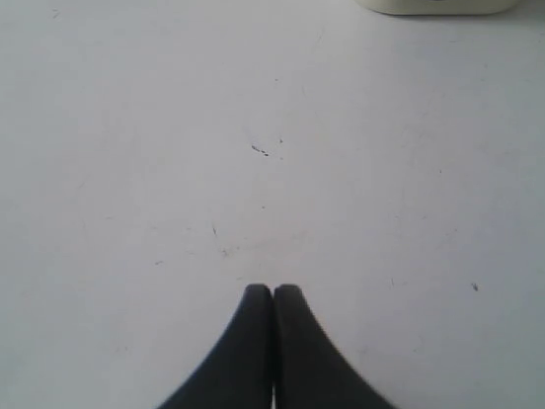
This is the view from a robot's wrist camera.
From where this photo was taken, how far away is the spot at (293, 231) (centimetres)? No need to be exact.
Approx. 23 cm.
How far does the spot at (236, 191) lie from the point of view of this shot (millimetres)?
Approx. 247 mm.
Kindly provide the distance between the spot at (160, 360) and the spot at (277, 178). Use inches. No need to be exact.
Approx. 4 in.
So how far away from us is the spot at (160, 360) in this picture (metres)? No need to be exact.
Approx. 0.20 m.
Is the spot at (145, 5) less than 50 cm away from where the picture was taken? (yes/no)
Yes.
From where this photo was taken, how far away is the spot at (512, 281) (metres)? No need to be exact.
Approx. 0.21 m.
